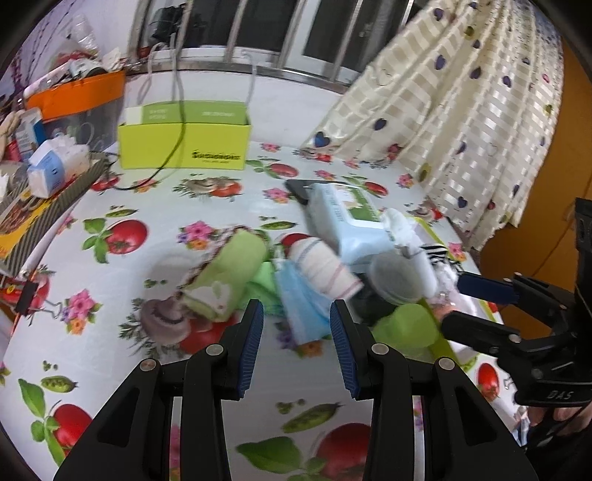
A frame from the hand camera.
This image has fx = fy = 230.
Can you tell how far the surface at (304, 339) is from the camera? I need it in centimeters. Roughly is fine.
18 cm
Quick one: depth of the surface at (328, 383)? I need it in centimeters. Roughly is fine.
18 cm
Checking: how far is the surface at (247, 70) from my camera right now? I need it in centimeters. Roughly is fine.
43 cm
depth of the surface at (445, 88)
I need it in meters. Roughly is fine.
0.42 m
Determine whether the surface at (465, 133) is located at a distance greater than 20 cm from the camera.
Yes
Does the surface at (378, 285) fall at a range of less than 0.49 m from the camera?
Yes
